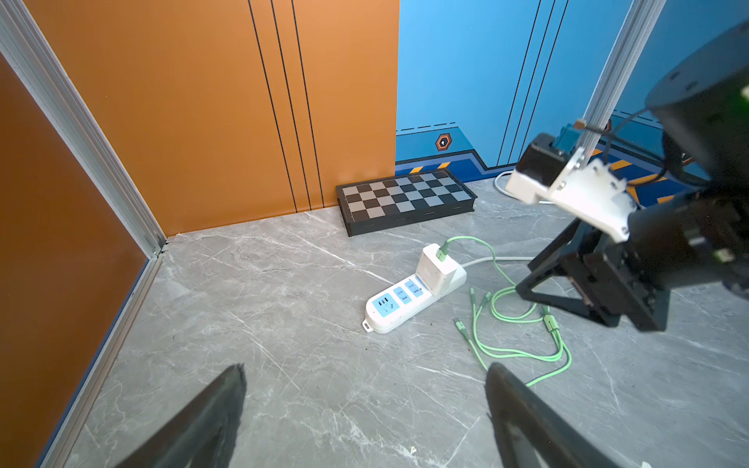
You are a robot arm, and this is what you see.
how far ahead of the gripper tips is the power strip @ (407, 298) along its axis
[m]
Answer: Roughly 0.268 meters.
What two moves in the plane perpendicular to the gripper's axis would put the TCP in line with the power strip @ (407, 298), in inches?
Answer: 2.5 inches to the right, 7.7 inches down.
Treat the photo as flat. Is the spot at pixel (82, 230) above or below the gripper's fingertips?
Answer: Above.
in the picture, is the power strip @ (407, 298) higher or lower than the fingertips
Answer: Higher.
